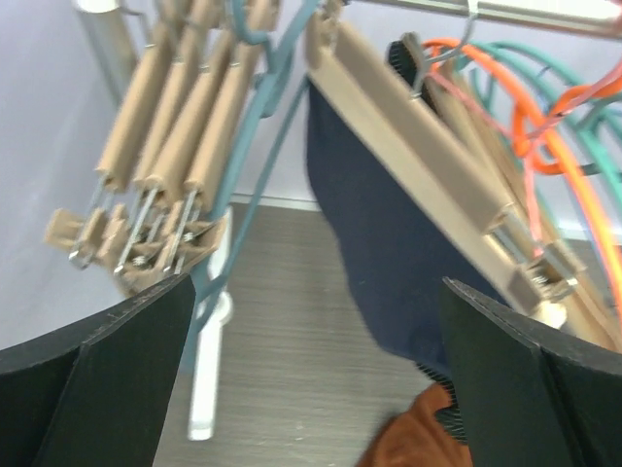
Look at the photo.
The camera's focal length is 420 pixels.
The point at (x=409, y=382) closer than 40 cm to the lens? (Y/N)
N.
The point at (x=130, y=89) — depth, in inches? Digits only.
10.0
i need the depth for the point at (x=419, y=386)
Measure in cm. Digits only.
63.5
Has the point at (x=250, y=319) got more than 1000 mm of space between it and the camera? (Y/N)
N.
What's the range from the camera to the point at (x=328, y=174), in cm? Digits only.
40.7
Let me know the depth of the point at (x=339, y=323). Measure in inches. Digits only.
26.7
